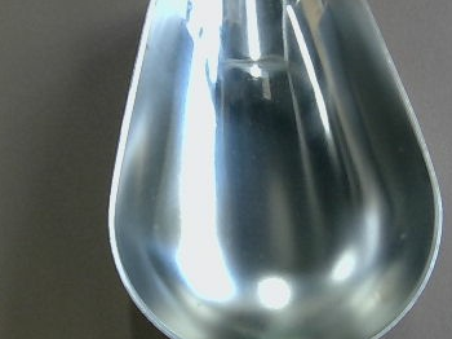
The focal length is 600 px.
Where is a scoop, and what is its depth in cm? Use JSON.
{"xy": [314, 163], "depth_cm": 20.0}
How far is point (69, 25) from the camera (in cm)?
23.2
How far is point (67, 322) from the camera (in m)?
0.213
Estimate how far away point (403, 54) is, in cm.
22.4
